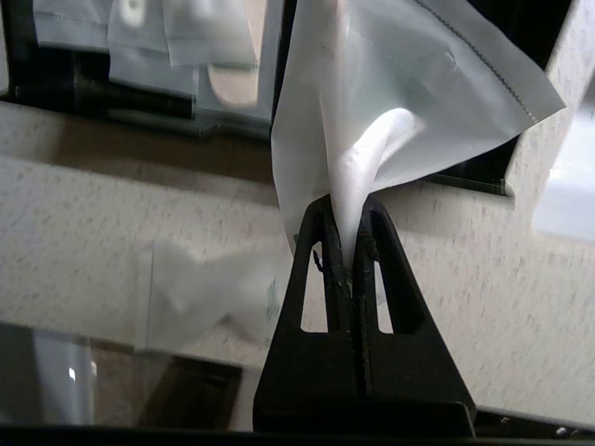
I want to know how far point (x=86, y=155) is from the camera. I need it in cm.
=> It's 22.7 centimetres away.
Is the separation between point (x=139, y=381) and the camera under 100 centimetres? True or false?
=> true
please estimate depth for point (x=70, y=370)
I need it in cm.
=> It's about 58.7 centimetres away.
